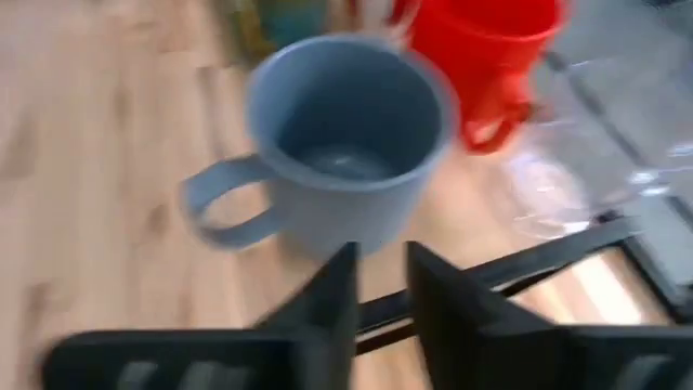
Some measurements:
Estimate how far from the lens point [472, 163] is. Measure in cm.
around 43.1 centimetres
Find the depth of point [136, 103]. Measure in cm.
around 43.1 centimetres
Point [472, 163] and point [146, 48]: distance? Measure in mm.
around 467 millimetres
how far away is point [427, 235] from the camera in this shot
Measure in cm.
around 37.9 centimetres
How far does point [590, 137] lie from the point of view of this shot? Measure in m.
around 0.472 metres
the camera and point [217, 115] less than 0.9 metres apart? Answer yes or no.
yes
